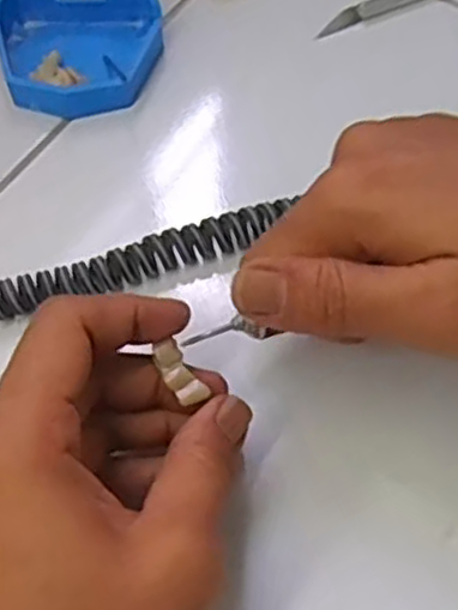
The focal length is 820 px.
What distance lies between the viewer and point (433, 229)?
0.817ft

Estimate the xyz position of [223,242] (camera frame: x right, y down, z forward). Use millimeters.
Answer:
(-2, -26, 343)

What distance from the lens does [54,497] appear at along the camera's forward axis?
0.22 m

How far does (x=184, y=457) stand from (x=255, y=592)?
5.7 cm

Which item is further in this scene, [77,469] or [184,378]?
[184,378]

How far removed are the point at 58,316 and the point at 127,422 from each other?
5.4 cm

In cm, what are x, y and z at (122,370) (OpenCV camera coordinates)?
(-3.7, 2.3, 28.0)

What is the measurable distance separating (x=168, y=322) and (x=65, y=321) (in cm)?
4.2

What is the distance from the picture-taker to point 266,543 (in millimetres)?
280

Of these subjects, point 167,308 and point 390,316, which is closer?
point 390,316

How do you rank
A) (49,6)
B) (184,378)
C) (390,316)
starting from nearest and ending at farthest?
(390,316) → (184,378) → (49,6)

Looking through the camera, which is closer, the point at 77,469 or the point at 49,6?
the point at 77,469

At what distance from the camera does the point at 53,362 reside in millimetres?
237

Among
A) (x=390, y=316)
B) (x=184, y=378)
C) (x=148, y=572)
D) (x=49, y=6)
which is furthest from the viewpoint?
(x=49, y=6)

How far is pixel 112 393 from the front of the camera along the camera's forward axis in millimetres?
278

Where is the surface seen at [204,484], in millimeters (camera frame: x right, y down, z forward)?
(-7, 55, 246)

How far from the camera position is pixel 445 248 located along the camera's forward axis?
0.25 m

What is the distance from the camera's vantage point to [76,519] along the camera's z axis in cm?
21.8

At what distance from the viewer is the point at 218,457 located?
260mm

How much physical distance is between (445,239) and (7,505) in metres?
0.15

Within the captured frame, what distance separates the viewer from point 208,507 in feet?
0.79

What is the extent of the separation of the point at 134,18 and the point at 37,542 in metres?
0.28

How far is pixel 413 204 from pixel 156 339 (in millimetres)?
94
